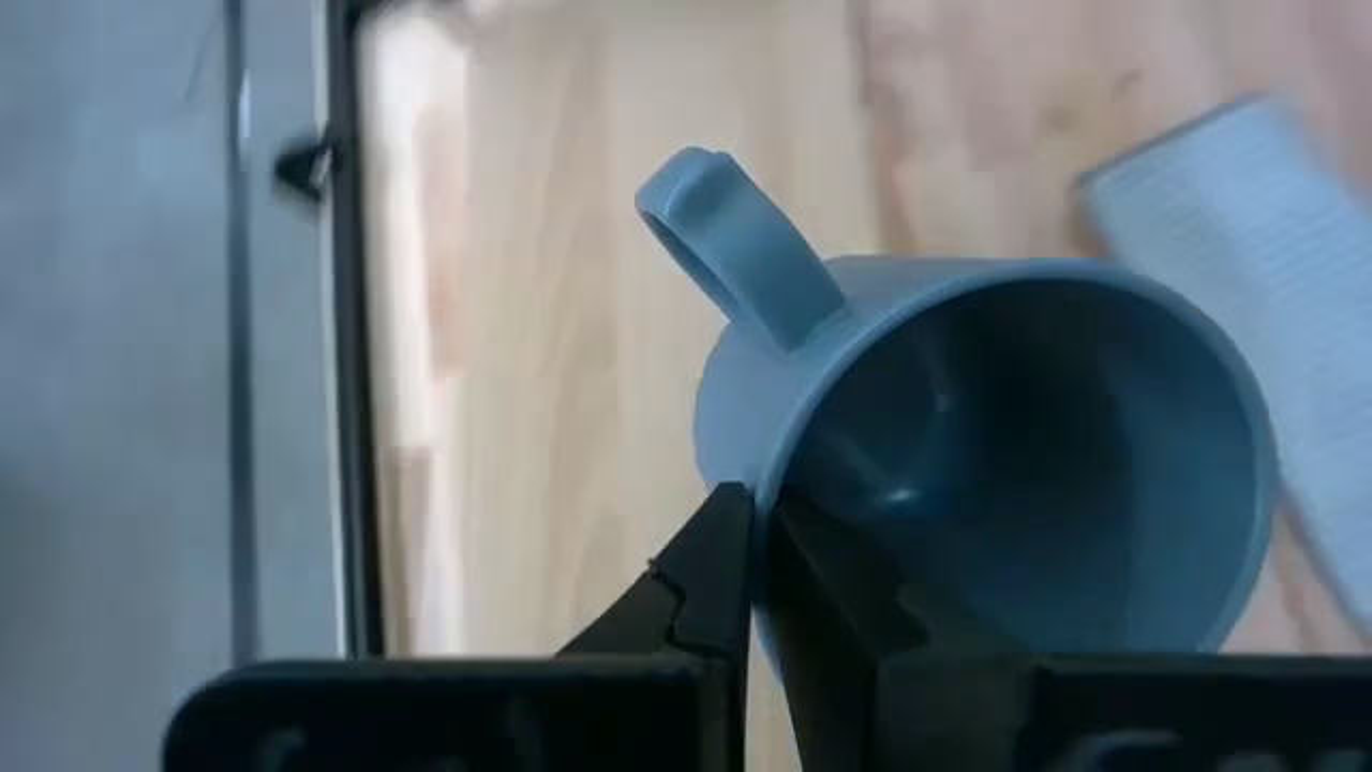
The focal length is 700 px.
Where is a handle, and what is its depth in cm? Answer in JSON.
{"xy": [719, 215], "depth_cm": 10.7}
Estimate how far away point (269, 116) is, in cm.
187.8
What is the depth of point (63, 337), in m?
2.000
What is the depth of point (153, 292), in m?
1.912
